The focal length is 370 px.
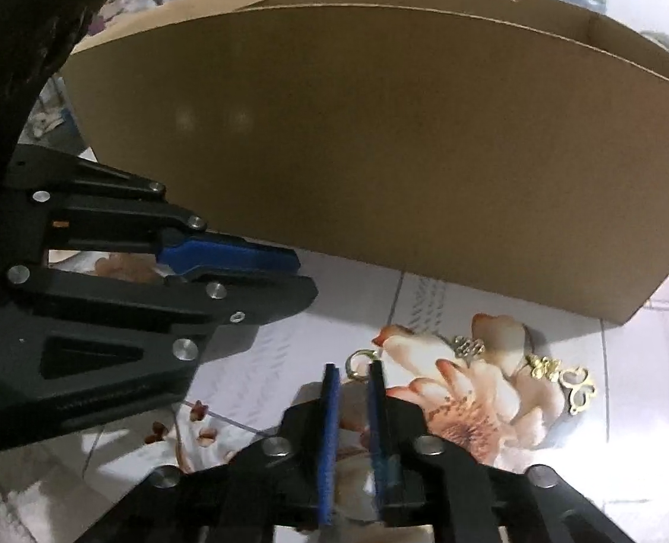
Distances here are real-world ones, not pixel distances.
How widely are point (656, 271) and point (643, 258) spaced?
0.039 feet

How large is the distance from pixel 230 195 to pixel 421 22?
11.7cm

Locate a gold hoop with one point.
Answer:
(361, 361)

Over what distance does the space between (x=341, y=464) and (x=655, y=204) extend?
140mm

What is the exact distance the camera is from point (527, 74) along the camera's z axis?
7.7 cm

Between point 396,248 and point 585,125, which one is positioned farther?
point 396,248

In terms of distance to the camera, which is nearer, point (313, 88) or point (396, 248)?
point (313, 88)

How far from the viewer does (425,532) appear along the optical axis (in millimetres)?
92

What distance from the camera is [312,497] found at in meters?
0.064

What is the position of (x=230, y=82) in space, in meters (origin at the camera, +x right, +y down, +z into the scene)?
(-0.038, -0.068, 0.114)

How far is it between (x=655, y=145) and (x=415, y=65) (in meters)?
0.076

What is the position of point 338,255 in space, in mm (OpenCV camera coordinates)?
(2, -7, 172)

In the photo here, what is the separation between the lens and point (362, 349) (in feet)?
0.455

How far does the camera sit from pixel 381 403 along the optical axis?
93 millimetres

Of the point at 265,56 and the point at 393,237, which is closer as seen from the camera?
the point at 265,56

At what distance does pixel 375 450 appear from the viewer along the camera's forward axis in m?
0.081

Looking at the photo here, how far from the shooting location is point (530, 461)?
0.102 m

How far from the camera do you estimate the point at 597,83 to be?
0.069 metres
